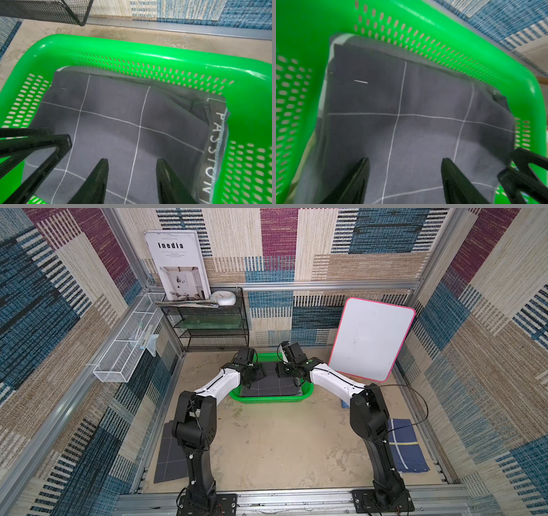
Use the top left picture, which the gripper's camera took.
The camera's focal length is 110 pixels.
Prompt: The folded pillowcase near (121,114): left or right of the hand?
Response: The answer is left.

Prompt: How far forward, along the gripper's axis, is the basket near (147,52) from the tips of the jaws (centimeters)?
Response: The basket near (147,52): 8.9 centimeters.

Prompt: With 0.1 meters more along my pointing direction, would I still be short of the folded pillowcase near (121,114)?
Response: no

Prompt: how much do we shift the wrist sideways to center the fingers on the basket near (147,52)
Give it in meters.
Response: My estimate is 0.018 meters right.

